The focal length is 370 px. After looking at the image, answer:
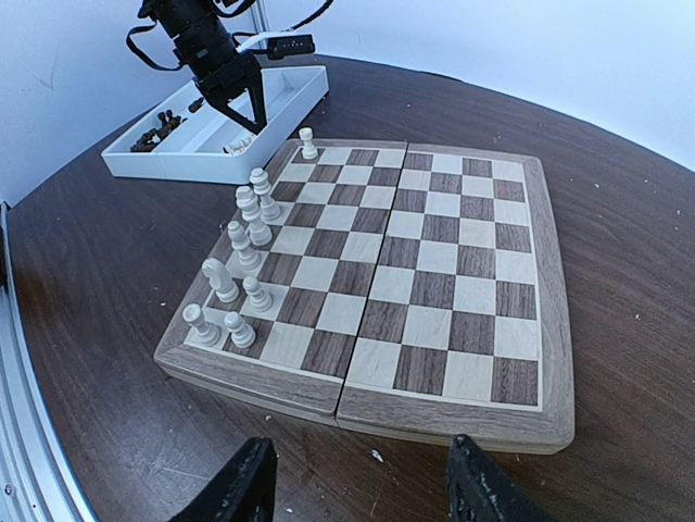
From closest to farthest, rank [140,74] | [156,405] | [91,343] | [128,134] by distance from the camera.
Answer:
1. [156,405]
2. [91,343]
3. [128,134]
4. [140,74]

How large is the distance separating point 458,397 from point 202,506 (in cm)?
17.2

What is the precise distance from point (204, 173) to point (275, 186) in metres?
0.12

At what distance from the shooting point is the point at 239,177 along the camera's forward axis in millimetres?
398

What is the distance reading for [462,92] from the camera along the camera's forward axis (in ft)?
1.70

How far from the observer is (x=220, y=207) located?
38.3 centimetres

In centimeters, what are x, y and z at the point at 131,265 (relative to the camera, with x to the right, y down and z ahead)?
(-23.1, 0.8, 33.8)

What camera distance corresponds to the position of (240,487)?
66 mm

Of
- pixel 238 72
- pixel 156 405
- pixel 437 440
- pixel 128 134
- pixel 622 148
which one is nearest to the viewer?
pixel 437 440

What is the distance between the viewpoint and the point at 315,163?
0.37m

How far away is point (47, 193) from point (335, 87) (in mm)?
544

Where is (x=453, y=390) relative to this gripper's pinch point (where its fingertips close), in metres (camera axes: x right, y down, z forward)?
(0.057, 0.023, 0.110)

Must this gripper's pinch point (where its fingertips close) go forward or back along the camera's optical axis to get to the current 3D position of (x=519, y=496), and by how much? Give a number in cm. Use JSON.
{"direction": "back", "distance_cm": 3.3}

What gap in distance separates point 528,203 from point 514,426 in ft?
0.65

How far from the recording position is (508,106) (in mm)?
481

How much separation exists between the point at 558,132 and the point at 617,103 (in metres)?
0.13

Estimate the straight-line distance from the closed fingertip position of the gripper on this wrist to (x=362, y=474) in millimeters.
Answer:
130

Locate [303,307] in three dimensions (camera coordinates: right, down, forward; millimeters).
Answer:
(-34, 34, 254)

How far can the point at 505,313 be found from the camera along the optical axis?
0.23 meters

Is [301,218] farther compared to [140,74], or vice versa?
[140,74]

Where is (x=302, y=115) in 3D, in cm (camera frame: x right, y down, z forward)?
(-7.0, -19.8, 48.6)

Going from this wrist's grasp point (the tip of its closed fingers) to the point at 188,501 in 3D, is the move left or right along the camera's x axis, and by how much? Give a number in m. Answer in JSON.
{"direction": "left", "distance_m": 0.109}

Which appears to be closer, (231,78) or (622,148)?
(231,78)

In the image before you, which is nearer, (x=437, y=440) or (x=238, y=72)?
(x=437, y=440)

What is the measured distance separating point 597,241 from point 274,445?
324 mm

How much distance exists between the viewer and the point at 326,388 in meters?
0.21

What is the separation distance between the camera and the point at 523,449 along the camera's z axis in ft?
0.60
